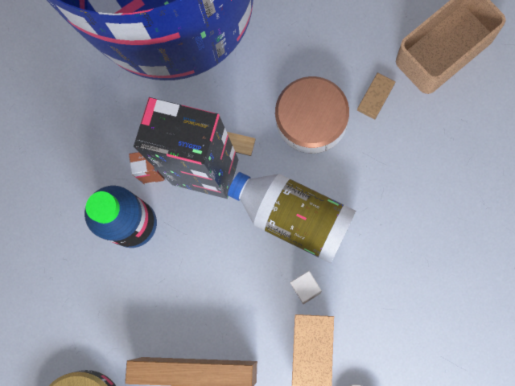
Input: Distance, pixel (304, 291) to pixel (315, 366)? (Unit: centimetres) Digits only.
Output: 7.5
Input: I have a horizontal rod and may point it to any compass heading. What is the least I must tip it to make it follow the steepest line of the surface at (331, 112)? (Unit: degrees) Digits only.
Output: 0
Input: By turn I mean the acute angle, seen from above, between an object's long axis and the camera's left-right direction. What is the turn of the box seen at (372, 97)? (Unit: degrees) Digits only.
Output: 61
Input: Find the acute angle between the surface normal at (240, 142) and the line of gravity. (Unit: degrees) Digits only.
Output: 0
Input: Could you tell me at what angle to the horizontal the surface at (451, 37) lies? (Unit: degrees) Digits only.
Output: 0
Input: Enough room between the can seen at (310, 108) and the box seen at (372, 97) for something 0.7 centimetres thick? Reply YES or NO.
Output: YES
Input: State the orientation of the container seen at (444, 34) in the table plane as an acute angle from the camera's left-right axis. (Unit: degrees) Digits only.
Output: 40
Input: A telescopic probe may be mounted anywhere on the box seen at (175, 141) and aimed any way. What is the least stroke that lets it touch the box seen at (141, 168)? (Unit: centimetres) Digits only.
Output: 1.0
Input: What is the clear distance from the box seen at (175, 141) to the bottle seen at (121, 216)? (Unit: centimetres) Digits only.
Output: 3.5
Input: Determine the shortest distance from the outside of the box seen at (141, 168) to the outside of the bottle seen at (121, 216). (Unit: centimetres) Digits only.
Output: 1.9
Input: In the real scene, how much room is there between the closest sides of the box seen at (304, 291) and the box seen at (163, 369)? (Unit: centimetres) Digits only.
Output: 8.0
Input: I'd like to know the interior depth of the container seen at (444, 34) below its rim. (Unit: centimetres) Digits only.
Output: 4.4
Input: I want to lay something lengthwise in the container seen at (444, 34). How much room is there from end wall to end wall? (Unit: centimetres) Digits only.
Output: 10.8
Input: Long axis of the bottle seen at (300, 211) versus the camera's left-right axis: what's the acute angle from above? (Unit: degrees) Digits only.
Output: 27
